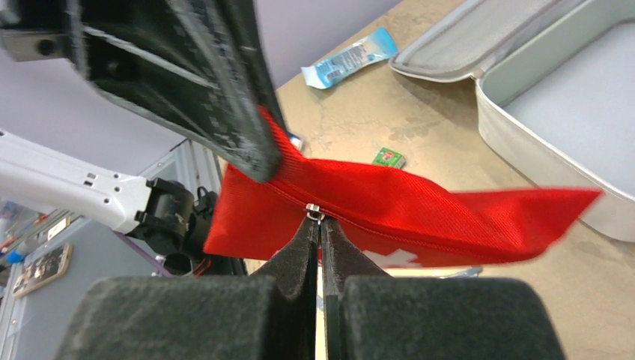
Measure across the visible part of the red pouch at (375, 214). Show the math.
Physical size ≈ 14.0 cm
Edge pixels: (224, 179), (540, 254)
Size in pixels = √((540 − 224)² + (254 − 179)²) = 325 px
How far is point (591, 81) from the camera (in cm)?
39.1
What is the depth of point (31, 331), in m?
0.635
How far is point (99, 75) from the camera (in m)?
0.120
